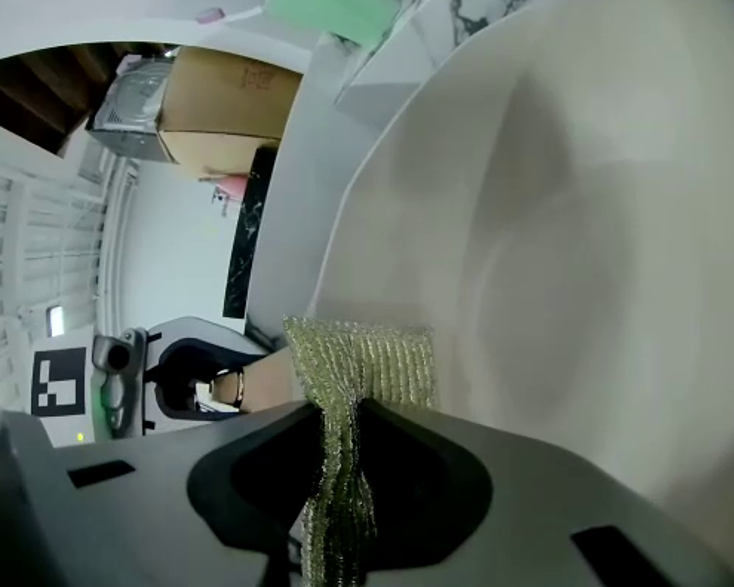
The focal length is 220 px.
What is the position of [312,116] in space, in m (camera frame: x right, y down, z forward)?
(-0.053, -0.182, 0.189)

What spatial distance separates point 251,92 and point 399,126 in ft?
2.06

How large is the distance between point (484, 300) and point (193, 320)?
0.723 feet

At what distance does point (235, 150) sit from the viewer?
534 millimetres

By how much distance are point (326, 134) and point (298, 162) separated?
4.6cm

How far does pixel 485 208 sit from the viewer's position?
13.5cm

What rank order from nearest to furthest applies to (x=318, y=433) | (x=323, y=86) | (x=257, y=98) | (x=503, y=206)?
(x=318, y=433)
(x=503, y=206)
(x=323, y=86)
(x=257, y=98)

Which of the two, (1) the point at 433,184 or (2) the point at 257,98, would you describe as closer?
(1) the point at 433,184

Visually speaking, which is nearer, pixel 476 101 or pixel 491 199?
pixel 476 101

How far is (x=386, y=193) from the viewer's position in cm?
12.7

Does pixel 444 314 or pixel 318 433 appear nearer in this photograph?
pixel 318 433

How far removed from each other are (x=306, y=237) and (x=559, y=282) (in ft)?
0.68

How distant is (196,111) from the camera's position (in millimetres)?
378

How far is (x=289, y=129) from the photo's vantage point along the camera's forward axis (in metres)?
0.18

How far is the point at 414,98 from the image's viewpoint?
0.341 ft

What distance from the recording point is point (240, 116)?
17.33 inches

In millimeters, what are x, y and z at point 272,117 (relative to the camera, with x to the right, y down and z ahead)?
(-249, -477, 481)

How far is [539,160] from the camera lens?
116 millimetres

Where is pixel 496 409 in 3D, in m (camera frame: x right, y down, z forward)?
(0.082, 0.073, 0.124)

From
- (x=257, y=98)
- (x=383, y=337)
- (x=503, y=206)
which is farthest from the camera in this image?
(x=257, y=98)

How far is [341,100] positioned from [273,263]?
0.601 ft

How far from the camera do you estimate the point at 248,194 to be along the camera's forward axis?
21.39 inches
